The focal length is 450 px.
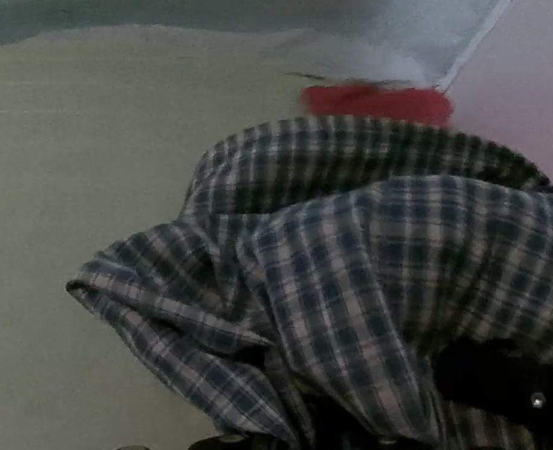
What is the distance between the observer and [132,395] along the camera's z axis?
23.3 centimetres

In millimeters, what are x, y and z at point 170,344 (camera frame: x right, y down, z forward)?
(-29, 31, 116)

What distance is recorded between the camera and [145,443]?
0.711 ft

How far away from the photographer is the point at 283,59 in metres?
0.522

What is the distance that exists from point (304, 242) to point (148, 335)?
5.0cm

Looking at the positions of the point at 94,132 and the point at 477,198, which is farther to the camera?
the point at 94,132

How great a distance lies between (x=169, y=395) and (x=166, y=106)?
273 millimetres

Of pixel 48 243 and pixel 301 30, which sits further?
pixel 301 30

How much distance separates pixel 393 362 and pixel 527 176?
108mm

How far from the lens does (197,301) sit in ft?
0.400

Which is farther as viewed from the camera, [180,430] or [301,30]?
[301,30]

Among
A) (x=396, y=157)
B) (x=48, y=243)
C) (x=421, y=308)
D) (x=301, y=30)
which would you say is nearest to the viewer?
(x=421, y=308)

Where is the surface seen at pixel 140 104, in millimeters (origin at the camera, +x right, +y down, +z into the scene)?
(-128, -116, 401)

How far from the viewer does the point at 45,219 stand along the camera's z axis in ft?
0.953

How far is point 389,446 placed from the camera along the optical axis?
0.087 metres

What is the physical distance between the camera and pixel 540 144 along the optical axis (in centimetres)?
40.8

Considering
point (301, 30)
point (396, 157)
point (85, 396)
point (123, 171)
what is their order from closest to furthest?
1. point (396, 157)
2. point (85, 396)
3. point (123, 171)
4. point (301, 30)

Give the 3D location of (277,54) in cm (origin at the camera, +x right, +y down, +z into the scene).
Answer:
(-0.2, -20.6, 51.6)

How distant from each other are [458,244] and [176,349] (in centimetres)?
8.2

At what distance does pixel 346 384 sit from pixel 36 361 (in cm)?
20.5

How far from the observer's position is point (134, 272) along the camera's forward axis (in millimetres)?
124

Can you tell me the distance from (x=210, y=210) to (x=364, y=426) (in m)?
0.082

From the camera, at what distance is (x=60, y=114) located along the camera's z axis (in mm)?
362
